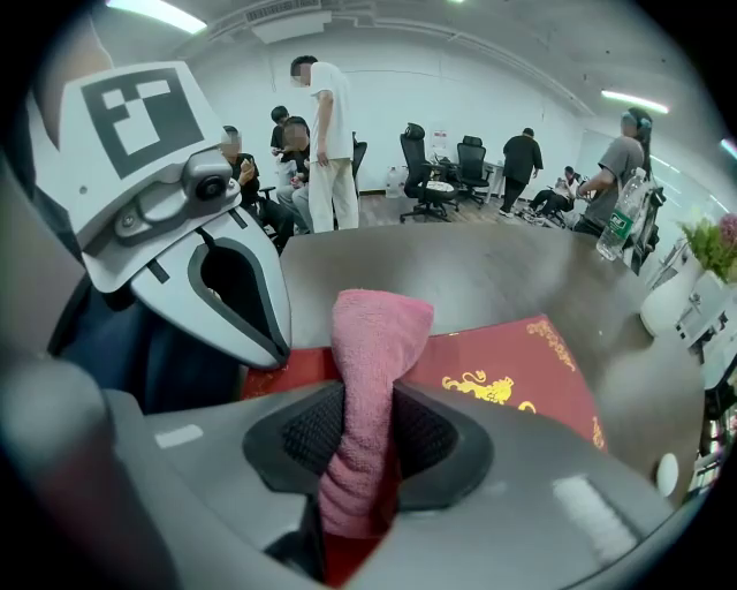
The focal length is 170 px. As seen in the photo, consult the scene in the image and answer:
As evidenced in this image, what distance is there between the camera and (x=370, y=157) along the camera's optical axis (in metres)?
2.419

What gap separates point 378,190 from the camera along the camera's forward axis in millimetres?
2784

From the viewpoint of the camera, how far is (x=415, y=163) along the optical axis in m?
1.547

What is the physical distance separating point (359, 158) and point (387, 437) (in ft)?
6.738

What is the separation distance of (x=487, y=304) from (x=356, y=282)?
0.593 ft

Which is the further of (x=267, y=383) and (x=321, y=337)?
(x=321, y=337)

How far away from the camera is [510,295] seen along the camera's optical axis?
0.691 feet

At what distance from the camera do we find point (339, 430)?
85 mm

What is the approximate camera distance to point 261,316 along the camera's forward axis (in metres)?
0.106

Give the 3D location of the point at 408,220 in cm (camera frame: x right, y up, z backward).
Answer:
(49.8, 93.5, -205.4)

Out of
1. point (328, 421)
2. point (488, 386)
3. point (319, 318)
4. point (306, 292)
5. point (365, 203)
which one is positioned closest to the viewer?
point (328, 421)

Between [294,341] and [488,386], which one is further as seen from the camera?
[294,341]

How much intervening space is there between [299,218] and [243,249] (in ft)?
5.927

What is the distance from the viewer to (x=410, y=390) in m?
0.087

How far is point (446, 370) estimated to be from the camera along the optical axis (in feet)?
0.362

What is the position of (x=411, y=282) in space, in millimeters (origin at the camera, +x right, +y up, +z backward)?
(60, 17, -237)

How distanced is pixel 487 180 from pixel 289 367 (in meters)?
3.656

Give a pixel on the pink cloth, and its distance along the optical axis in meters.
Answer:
(373, 345), 0.102 meters
